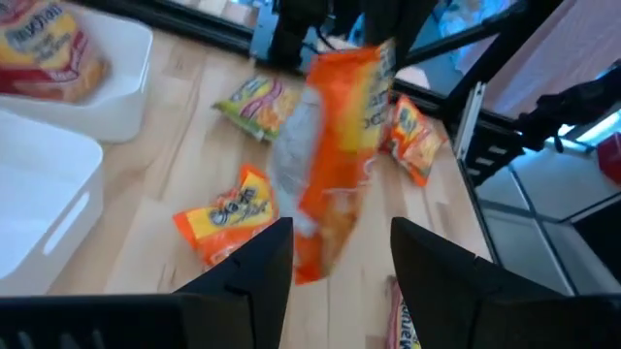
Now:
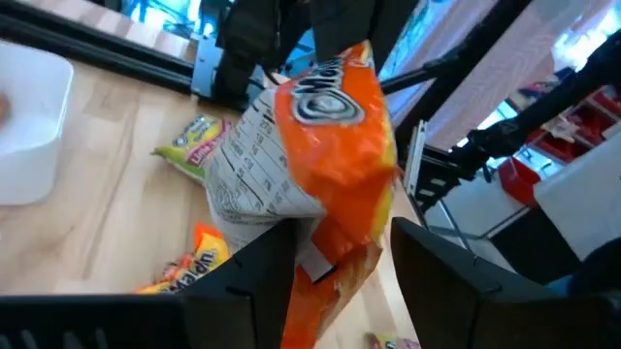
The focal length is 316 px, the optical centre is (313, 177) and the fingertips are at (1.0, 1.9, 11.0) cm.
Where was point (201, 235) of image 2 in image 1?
[246, 174]
